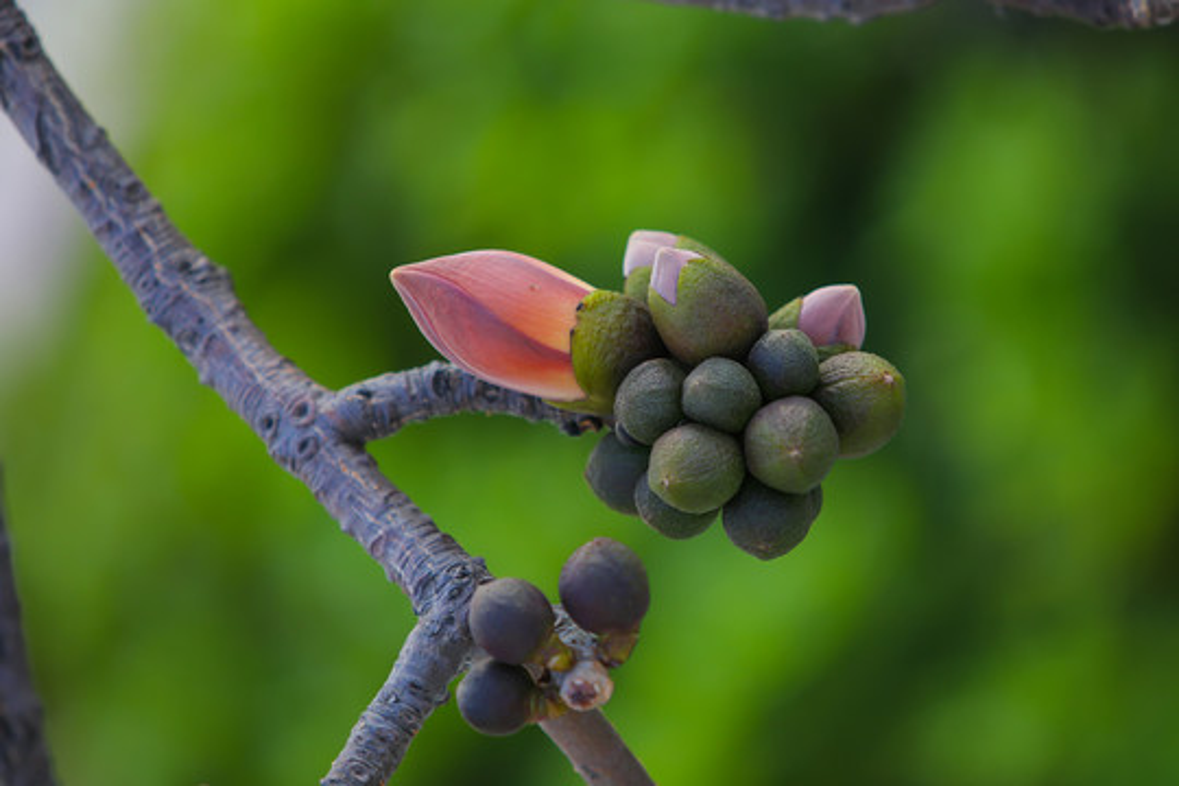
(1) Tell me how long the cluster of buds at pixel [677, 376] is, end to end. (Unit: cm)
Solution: 10.5
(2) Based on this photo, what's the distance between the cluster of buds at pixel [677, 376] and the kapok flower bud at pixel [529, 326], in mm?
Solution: 35
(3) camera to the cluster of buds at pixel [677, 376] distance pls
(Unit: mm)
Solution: 400
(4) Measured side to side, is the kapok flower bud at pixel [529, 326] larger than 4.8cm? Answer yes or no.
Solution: no
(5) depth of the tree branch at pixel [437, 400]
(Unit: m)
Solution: 0.450
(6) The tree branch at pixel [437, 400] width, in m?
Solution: 0.012
